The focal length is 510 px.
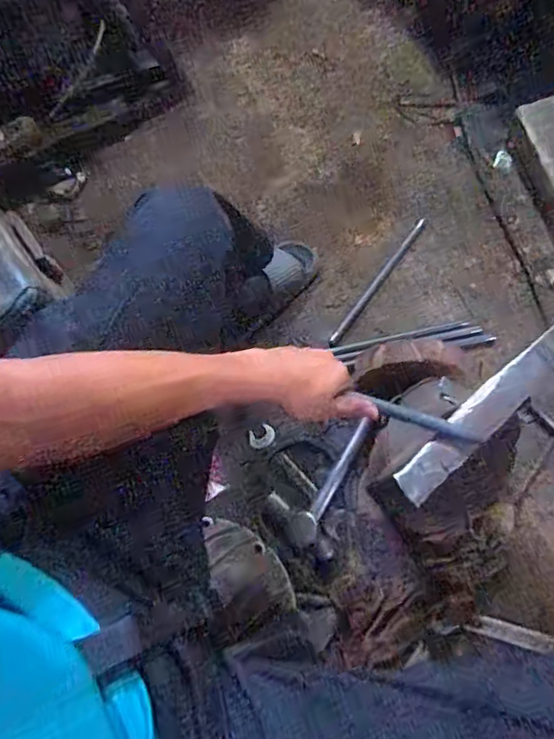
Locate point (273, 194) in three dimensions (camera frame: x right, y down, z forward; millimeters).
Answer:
(-6, -385, 1107)

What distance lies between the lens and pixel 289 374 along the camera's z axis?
1.670 feet

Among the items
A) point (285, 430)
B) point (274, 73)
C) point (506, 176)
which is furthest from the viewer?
point (274, 73)

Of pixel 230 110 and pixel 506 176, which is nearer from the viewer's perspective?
pixel 506 176

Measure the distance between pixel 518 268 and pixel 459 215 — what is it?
167mm

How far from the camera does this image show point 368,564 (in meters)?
0.860

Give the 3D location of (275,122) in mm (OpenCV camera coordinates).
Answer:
(-4, -572, 1151)

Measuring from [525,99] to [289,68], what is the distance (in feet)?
1.786

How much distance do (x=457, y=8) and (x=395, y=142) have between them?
0.328m

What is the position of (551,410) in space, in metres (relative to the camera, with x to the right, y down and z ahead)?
(0.491, 0.073, 0.891)

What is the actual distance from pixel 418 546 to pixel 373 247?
0.573m

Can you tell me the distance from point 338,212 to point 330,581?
71.2 cm

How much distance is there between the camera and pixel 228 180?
1.127 m

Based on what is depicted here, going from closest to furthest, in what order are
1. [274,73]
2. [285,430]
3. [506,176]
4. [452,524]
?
[452,524], [285,430], [506,176], [274,73]

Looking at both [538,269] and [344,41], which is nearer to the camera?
[538,269]

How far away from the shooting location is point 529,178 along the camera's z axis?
102.8 centimetres

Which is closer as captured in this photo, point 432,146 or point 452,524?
point 452,524

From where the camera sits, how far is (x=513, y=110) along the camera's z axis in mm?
1040

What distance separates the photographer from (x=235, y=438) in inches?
37.90

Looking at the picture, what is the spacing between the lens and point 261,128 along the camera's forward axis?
3.783ft

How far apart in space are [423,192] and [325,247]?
0.254m

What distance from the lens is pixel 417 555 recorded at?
2.806 ft

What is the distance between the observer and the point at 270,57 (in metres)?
1.168
